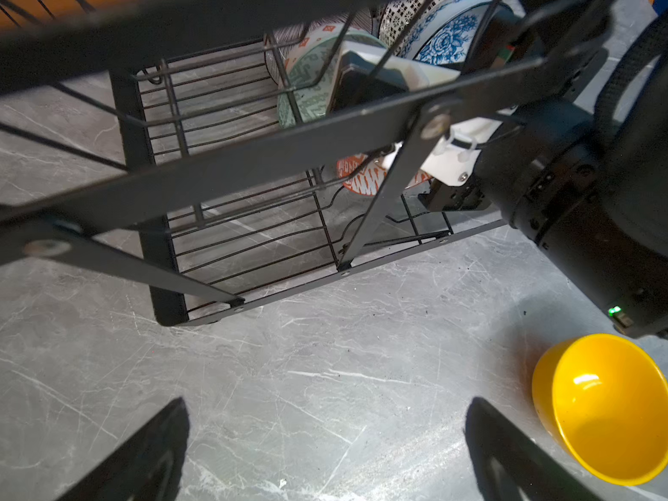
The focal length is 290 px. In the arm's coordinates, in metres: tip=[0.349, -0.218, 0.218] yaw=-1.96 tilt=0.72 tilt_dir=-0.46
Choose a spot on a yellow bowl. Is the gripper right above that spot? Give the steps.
Yellow bowl: pixel (602, 394)
Going straight down, the gripper lands at: (313, 359)
Offset right in the picture ≈ 0.285 m
Offset up in the picture ≈ -0.032 m
Picture right, in the arm's axes = (cos(yaw), sin(yaw)) = (cos(-1.96), sin(-1.96)) = (-0.379, -0.925)
Picture up, in the arm's axes = (-sin(yaw), cos(yaw)) = (0.925, -0.379)
Move = offset right · picture right + offset up · picture up = 0.285 · (-0.379, -0.925) + (-0.032) · (0.925, -0.379) = (-0.138, -0.251) m
Goal = tip + move = (0.349, -0.218) + (-0.138, -0.251) = (0.211, -0.469) m
Distance to move = √((-0.138)² + (-0.251)²) = 0.286 m
Lined up (within 0.02 m)? 0.286 ≥ 0.02, so no
